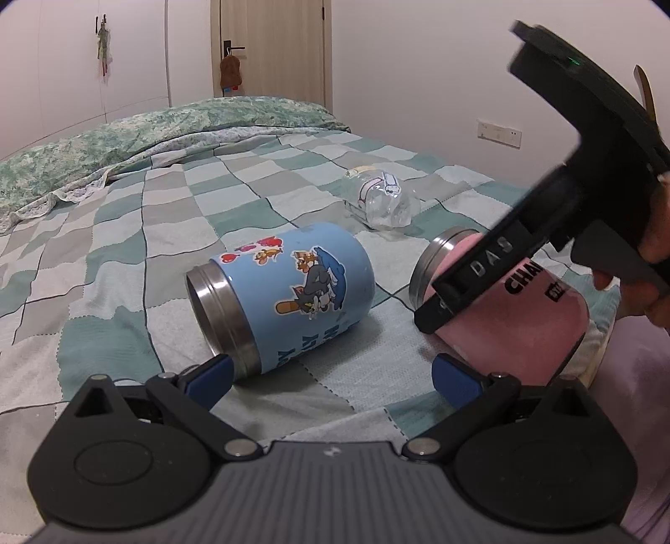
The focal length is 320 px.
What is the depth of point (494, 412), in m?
0.07
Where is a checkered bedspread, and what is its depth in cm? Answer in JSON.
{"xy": [94, 291], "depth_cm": 26.0}
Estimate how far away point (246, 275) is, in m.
0.17
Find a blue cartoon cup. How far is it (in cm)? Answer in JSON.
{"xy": [271, 299], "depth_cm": 17.0}
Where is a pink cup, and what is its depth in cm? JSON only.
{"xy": [524, 329], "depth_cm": 14.5}
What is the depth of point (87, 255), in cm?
35.1
